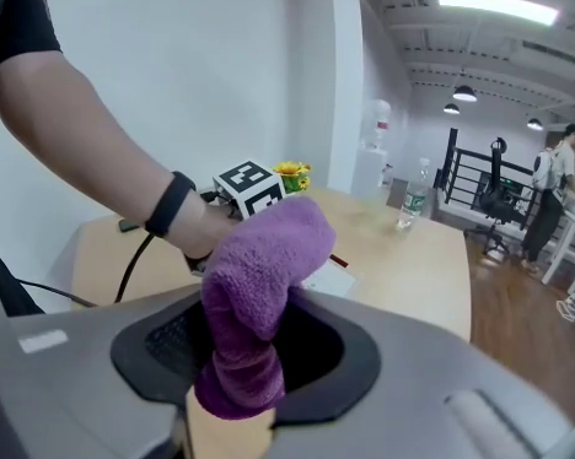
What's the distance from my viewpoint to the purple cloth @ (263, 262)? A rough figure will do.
88 millimetres

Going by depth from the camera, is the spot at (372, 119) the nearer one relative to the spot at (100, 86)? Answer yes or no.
no

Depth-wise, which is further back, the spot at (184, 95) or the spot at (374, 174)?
the spot at (374, 174)

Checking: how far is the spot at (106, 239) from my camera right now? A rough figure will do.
413 millimetres

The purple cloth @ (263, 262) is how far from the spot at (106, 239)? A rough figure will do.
632 millimetres

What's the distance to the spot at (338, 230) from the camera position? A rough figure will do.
585 millimetres

